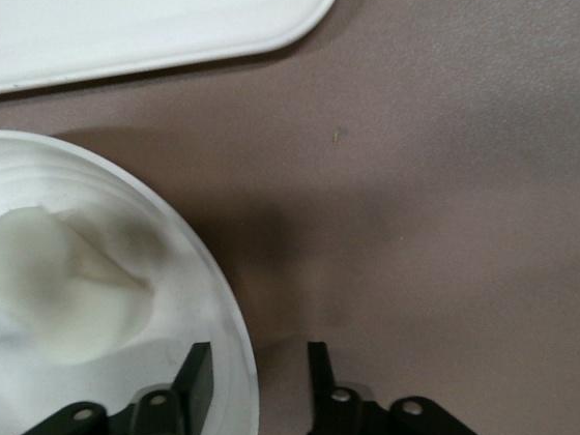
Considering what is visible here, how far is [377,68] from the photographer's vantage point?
14.4cm

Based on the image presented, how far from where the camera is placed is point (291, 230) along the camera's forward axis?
0.160 metres

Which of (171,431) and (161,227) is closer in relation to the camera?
(171,431)

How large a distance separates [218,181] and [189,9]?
0.065 meters

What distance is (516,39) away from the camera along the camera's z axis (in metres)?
0.135

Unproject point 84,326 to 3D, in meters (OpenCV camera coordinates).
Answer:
(-0.085, 0.045, 0.164)

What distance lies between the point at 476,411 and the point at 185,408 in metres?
0.115

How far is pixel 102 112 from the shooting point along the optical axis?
165 millimetres

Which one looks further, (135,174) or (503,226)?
(135,174)

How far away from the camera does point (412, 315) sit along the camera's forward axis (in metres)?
0.157

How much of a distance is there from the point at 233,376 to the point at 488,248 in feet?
0.361

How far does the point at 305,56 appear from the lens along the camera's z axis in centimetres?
14.7

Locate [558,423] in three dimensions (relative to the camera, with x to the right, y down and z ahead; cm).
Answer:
(10.4, 8.0, 15.5)

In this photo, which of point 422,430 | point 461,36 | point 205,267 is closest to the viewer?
point 422,430

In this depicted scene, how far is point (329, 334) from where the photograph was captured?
16.5 centimetres

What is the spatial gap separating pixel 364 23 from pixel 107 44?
3.89 inches

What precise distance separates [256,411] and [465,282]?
0.301ft

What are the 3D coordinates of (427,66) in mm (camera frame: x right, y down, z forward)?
(48, -53, 141)

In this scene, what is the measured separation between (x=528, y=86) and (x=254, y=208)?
0.107 meters

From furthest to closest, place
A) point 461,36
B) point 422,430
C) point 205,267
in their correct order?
point 205,267 → point 461,36 → point 422,430

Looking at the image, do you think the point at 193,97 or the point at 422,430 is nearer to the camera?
the point at 422,430

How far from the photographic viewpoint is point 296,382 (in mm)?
171

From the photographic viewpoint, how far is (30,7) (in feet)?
0.521
